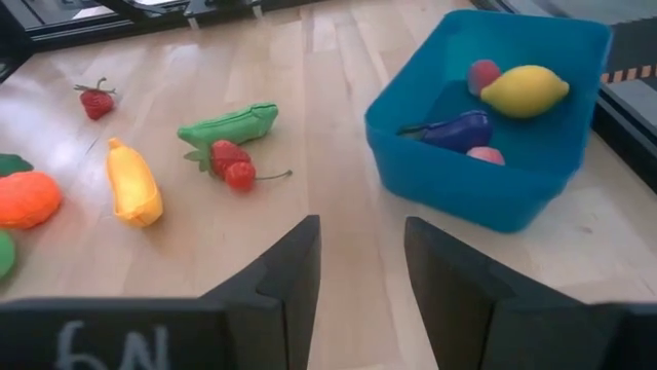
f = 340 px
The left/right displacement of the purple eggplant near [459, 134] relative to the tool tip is 8.9 centimeters to the right.
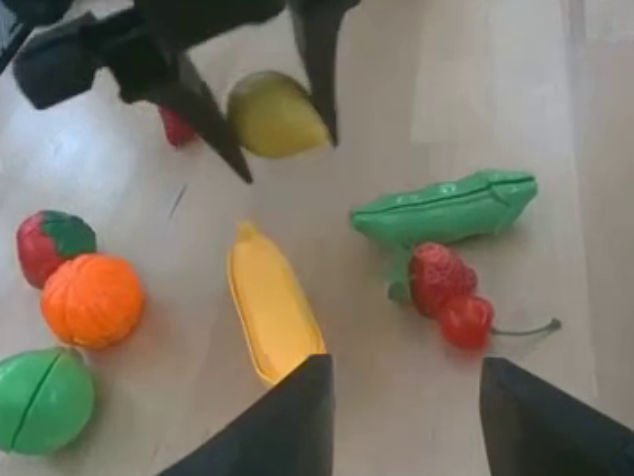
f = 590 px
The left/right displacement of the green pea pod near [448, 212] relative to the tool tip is 3.8 centimeters to the right.
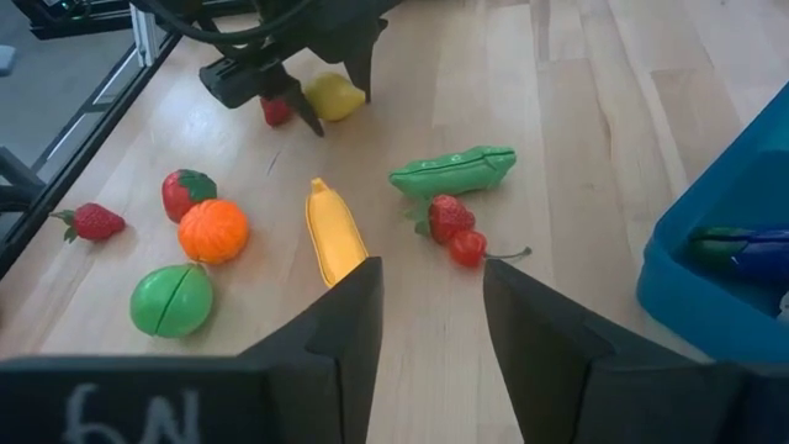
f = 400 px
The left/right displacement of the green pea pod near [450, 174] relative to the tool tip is 3.0 centimeters to the right.
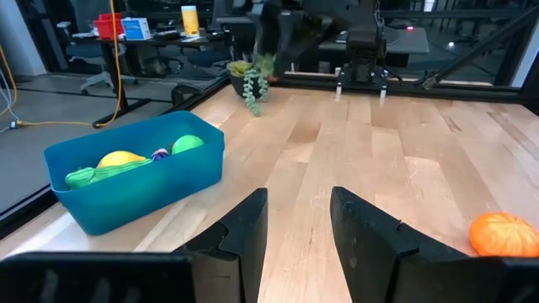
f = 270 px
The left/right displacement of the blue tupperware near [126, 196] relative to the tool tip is 16.4 centimeters to the left.
